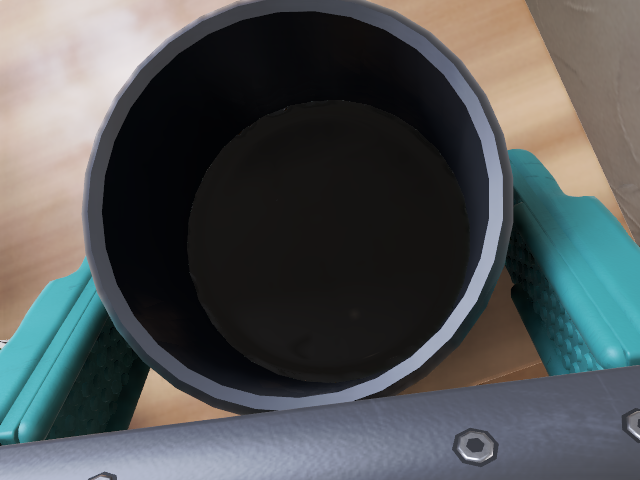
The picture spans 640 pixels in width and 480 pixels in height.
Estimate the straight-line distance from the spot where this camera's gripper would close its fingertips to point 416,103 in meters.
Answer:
0.043

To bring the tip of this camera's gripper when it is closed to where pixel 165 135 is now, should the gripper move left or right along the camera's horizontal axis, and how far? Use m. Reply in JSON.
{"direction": "left", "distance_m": 0.035}

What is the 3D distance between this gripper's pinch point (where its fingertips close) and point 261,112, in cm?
3.8

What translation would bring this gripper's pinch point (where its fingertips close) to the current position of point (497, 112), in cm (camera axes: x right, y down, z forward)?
(6.5, -4.3, 4.6)

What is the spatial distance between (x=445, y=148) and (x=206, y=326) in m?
0.081

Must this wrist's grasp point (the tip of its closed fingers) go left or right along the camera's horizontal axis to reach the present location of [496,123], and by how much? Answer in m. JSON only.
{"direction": "right", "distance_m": 0.030}

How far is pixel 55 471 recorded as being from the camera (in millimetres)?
66

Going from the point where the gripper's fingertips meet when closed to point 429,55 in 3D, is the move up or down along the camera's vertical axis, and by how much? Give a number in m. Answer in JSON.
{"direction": "up", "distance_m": 0.029}

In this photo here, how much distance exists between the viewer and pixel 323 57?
12.5 centimetres

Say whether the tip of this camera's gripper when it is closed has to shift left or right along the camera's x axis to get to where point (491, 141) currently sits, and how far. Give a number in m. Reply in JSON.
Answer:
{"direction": "right", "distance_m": 0.029}

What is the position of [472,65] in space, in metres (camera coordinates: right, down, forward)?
(0.057, -0.065, 0.203)

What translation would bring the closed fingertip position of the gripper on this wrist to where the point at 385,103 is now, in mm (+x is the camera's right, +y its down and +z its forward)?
(18, -34, -3)

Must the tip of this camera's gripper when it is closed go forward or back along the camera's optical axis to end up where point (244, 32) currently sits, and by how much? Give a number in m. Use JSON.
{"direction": "back", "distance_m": 0.047}

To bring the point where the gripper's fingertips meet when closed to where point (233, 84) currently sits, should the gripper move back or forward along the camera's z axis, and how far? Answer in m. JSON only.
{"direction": "back", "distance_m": 0.024}

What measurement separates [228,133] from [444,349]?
0.096m

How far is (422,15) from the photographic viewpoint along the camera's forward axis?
0.207 m

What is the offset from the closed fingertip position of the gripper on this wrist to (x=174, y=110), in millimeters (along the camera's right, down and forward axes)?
(-32, -25, -34)

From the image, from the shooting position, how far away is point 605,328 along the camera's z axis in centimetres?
8.3

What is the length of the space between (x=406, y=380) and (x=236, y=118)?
0.093m

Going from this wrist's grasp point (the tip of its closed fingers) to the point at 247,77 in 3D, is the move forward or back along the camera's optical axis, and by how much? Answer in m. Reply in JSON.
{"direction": "back", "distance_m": 0.024}
